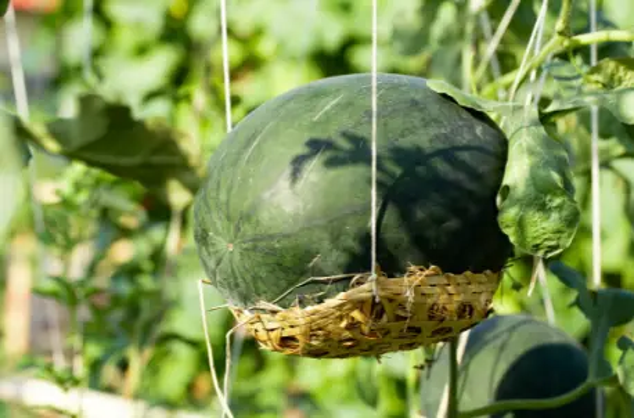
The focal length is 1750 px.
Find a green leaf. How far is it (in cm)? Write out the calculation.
Location: (122, 147)
Opposite edges: (18, 121), (200, 177)
Span in pixels = √((200 − 18)² + (177 − 121)²) = 190 px
Actual span ≈ 14.4 cm
Distance from the camera = focal length × actual span ÷ span in pixels = 1750 × 14.4 ÷ 190 = 132.6 cm
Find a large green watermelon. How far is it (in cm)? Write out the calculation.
Location: (325, 188)
Opposite edges: (195, 222), (505, 155)
Span in pixels = √((505 − 195)² + (222 − 155)²) = 317 px
Actual span ≈ 25.5 cm
Distance from the camera = focal length × actual span ÷ span in pixels = 1750 × 25.5 ÷ 317 = 140.8 cm
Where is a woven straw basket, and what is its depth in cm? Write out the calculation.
Location: (381, 319)
Opposite edges: (254, 335), (494, 291)
Span in pixels = √((494 − 254)² + (335 − 291)²) = 244 px
Actual span ≈ 19.6 cm
Distance from the camera = focal length × actual span ÷ span in pixels = 1750 × 19.6 ÷ 244 = 140.6 cm
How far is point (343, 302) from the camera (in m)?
1.373
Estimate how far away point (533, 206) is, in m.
1.385
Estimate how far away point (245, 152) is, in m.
1.432
